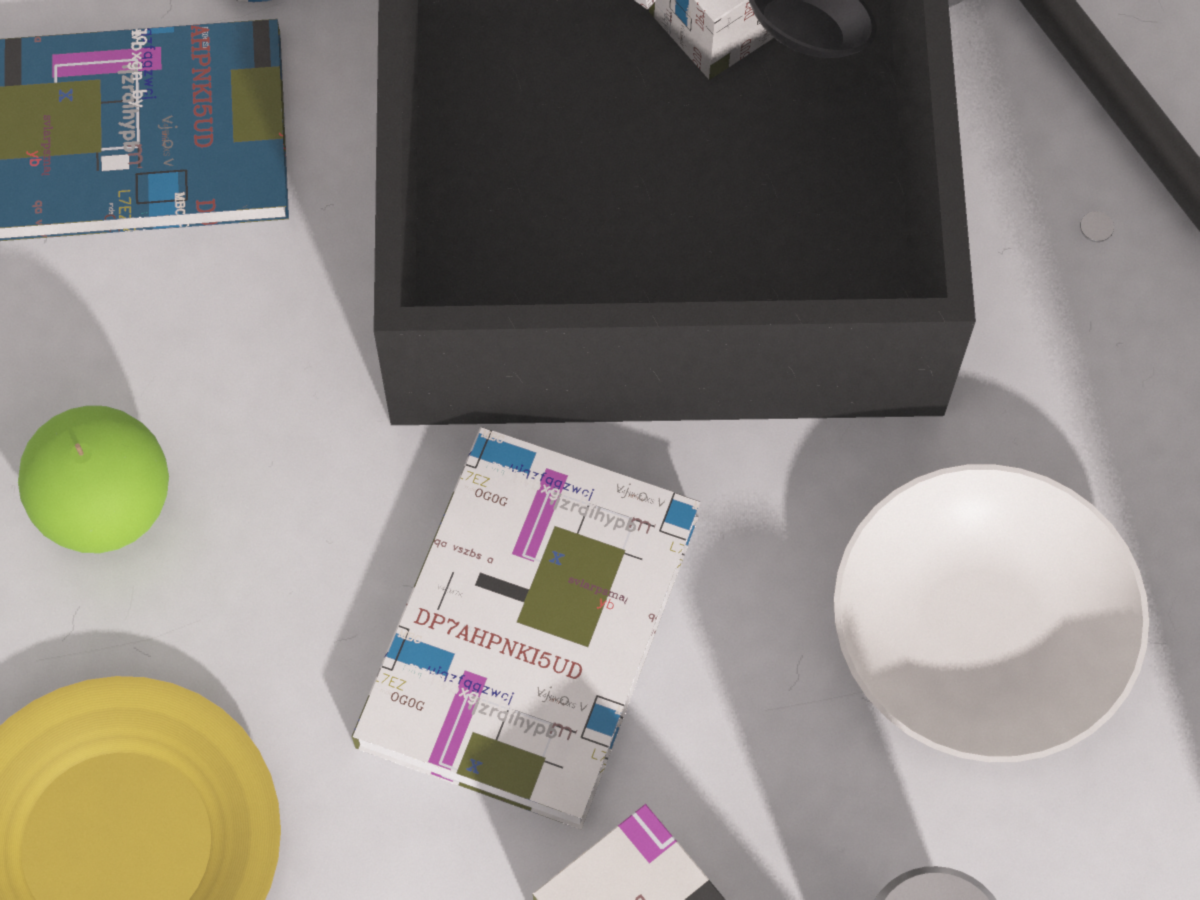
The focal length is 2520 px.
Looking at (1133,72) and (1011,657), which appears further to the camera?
(1133,72)

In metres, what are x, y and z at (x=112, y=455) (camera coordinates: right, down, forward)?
(-0.248, 0.003, 1.281)

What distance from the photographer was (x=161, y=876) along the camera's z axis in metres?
1.264

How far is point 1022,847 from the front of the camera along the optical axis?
127.6cm

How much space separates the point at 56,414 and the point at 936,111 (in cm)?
49.7

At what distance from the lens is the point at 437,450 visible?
1.358 m

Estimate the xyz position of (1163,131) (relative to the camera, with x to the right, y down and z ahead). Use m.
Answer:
(0.314, -0.178, 1.406)

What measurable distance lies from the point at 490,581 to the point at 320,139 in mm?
293

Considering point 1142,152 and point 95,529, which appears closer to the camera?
point 95,529

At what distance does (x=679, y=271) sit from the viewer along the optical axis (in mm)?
1396

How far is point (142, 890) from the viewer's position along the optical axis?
4.138ft

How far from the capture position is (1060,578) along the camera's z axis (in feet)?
4.341

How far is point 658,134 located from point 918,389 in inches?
8.73

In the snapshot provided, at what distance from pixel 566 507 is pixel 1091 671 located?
0.933 ft

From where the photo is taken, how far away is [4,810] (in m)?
1.271

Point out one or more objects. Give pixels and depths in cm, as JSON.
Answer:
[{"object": "bowl", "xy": [991, 613], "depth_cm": 132.0}]

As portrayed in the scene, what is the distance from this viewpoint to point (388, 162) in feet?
4.227
